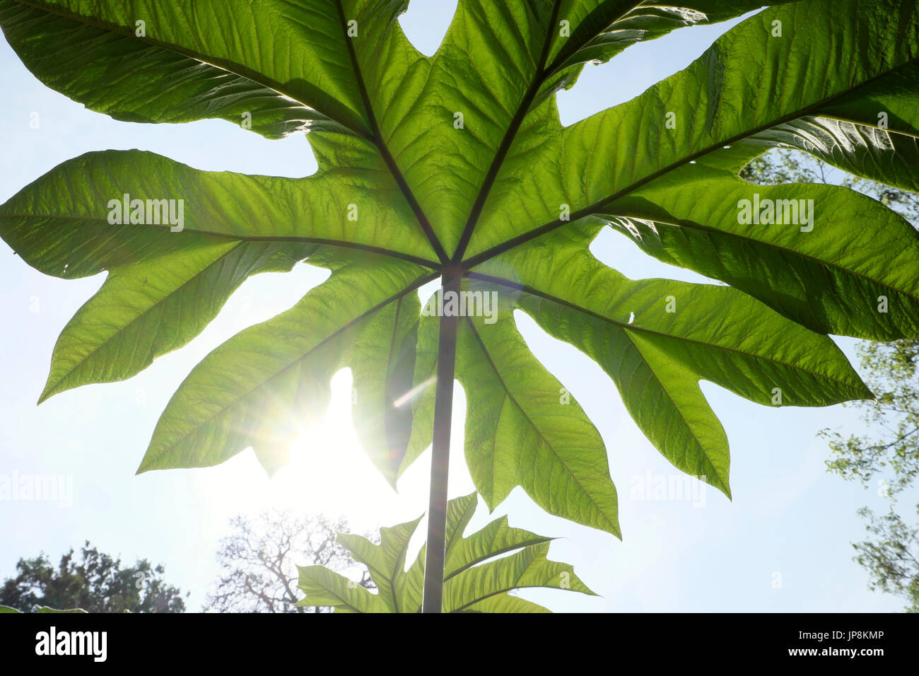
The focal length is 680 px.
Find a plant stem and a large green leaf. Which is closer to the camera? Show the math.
Plant stem: at (441, 452), depth ~ 46.3 cm
Large green leaf: at (462, 570), depth ~ 81.4 cm
Depths: 46.3 < 81.4
Answer: plant stem
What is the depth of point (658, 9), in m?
0.44
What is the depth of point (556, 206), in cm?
50.8
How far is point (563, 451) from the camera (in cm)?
58.6
